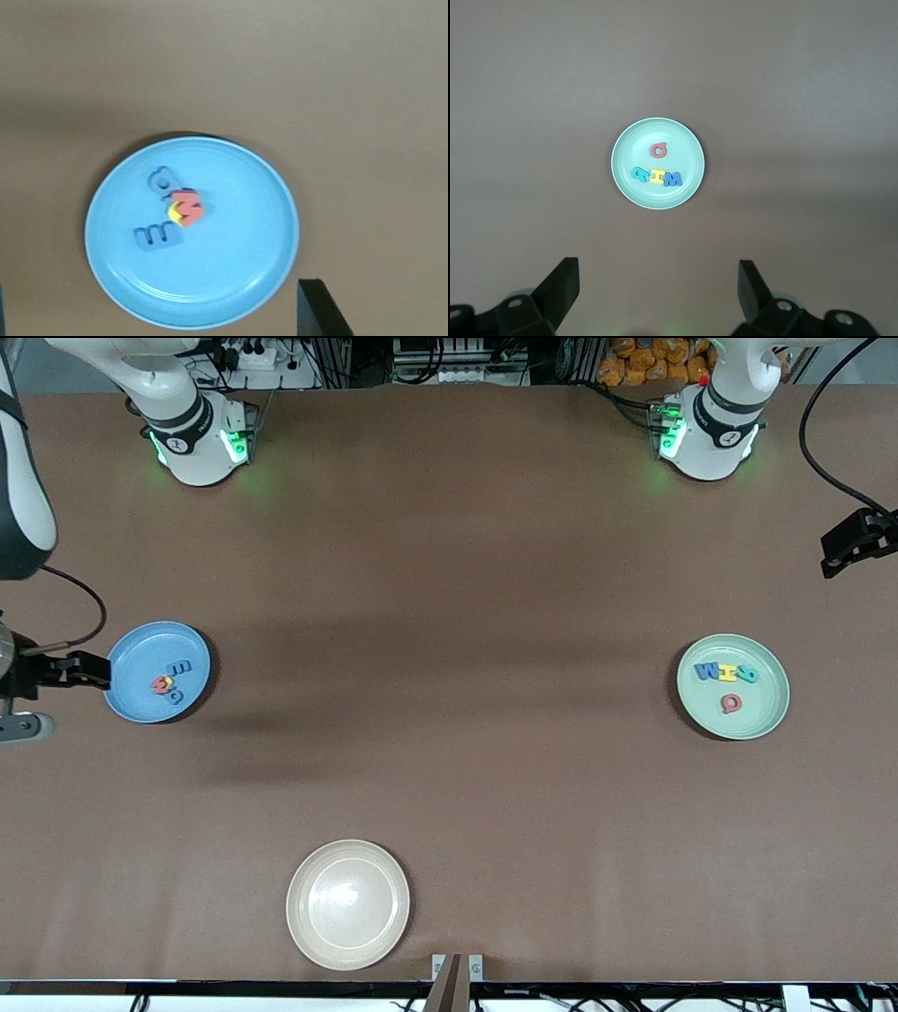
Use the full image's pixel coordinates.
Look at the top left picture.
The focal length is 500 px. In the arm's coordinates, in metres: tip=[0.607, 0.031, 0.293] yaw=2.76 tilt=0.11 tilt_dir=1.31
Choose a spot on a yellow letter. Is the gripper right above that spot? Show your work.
Yellow letter: pixel (174, 215)
Where the gripper would land: (164, 98)
Gap right in the picture ~ 0.007 m
Gap up in the picture ~ -0.111 m
Picture right, in the arm's axes = (cos(yaw), sin(yaw)) = (cos(2.76), sin(2.76)) = (-0.928, 0.372)
Picture up, in the arm's axes = (-sin(yaw), cos(yaw)) = (-0.372, -0.928)
Move = gap right * picture right + gap up * picture up = 0.007 * (-0.928, 0.372) + (-0.111) * (-0.372, -0.928) = (0.035, 0.106) m
New position = tip + move = (0.607, 0.031) + (0.035, 0.106) = (0.642, 0.137) m
Distance to move = sqrt(0.035**2 + 0.106**2) = 0.112 m
Lined up (within 0.02 m)? 0.112 >= 0.02, so no
